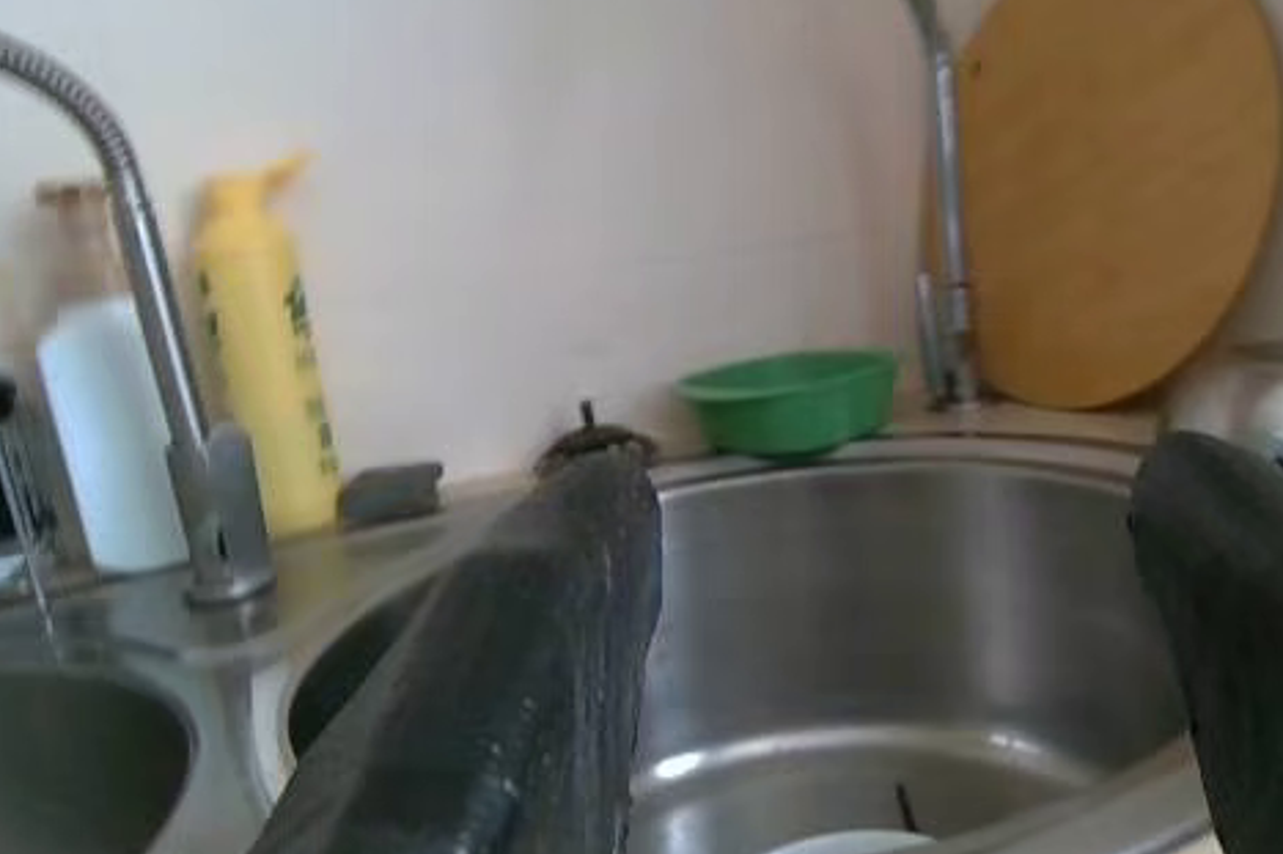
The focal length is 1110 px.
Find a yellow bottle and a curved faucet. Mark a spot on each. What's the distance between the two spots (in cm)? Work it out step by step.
Yellow bottle: pixel (245, 256), depth ≈ 55.6 cm
Curved faucet: pixel (949, 355), depth ≈ 71.3 cm
Offset across the image ≈ 37.6 cm
Depth offset = 71.3 − 55.6 = 15.7 cm
Distance = √(offset across the image² + depth offset²) = √(37.6² + 15.7²) = 40.7 cm
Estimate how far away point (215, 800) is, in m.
0.336
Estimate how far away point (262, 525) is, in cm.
51.4
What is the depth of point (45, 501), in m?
0.526
